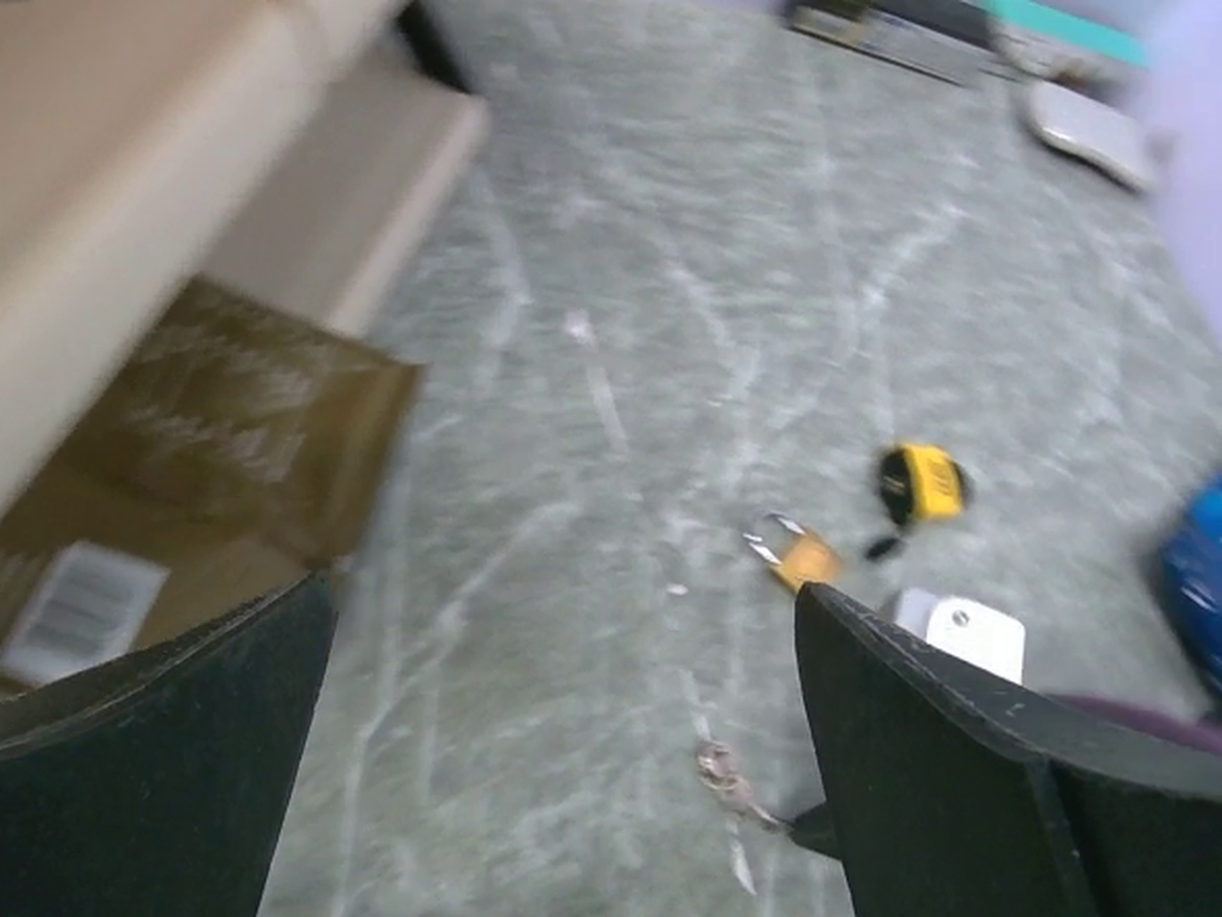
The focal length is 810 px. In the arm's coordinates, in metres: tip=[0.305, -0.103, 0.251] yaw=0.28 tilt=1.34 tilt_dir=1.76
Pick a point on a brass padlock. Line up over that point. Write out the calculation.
Brass padlock: at (810, 558)
Spot straight below the gripper: (397, 760)
Offset right in the image ≈ 0.212 m
Offset up in the image ≈ 0.119 m
Image right, in the arm's axes = (cos(yaw), sin(yaw)) = (cos(0.28), sin(0.28)) = (0.961, 0.276)
Image up, in the arm's axes = (-sin(yaw), cos(yaw)) = (-0.276, 0.961)
Move = offset right · image right + offset up · image up = 0.212 · (0.961, 0.276) + 0.119 · (-0.276, 0.961) = (0.171, 0.173) m
Target = tip + move = (0.305, -0.103) + (0.171, 0.173) = (0.476, 0.070) m
Length of the move = √(0.171² + 0.173²) = 0.243 m
Already lined up (within 0.02 m)? 0.243 ≥ 0.02, so no
